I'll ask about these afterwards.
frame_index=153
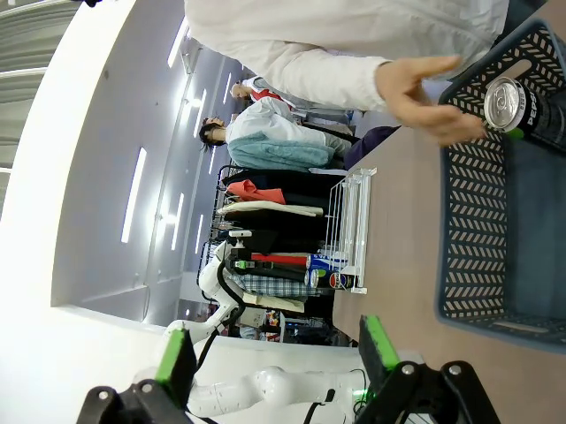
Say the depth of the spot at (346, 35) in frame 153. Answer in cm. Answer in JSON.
{"value_cm": 50.0}

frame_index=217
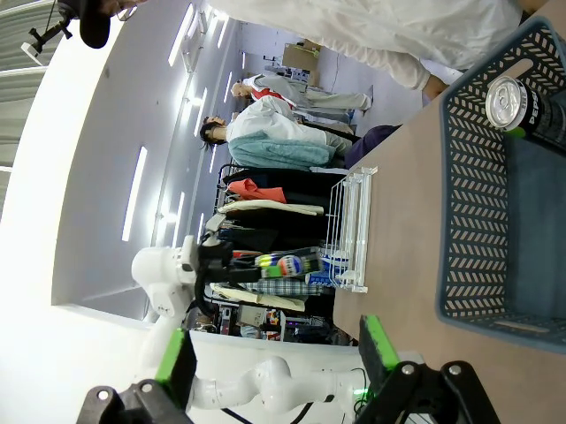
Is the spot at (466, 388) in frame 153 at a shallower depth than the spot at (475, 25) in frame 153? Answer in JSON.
{"value": true}

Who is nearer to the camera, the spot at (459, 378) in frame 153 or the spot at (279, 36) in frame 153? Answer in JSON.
{"value": "spot at (459, 378) in frame 153"}

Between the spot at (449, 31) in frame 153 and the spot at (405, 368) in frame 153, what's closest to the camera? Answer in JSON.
{"value": "spot at (405, 368) in frame 153"}

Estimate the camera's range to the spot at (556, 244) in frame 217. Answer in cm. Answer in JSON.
{"value_cm": 26.1}

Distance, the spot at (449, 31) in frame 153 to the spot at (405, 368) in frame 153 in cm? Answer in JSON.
{"value_cm": 59.7}

